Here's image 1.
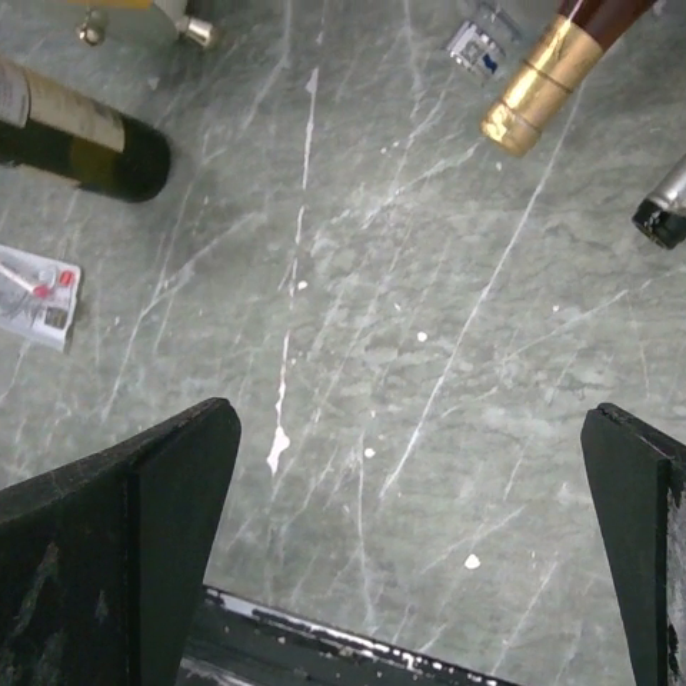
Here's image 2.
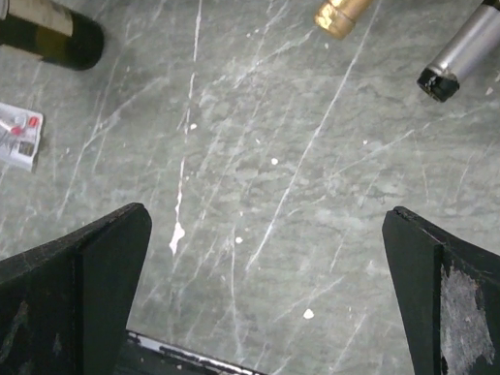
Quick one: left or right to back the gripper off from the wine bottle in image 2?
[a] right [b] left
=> [b]
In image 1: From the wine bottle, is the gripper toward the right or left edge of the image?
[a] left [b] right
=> [a]
